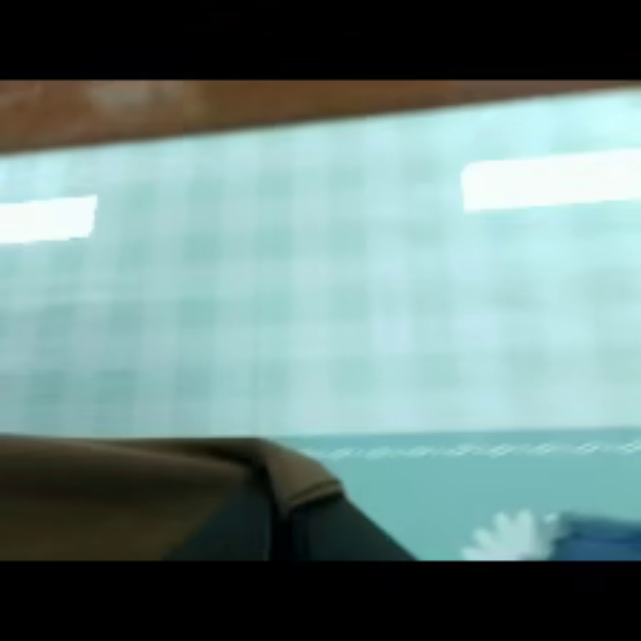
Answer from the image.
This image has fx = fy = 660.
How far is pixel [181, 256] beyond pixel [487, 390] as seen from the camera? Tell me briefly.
Pixel [181, 256] is farther by 114 millimetres.
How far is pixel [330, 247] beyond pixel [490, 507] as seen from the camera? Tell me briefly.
Pixel [330, 247] is farther by 127 millimetres.
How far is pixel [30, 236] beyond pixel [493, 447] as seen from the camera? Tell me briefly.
Pixel [30, 236] is farther by 186 millimetres.
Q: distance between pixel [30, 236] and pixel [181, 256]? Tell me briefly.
About 190 millimetres, straight-line.
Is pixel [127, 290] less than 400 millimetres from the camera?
no
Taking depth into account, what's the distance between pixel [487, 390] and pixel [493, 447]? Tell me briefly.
Roughly 53 millimetres.
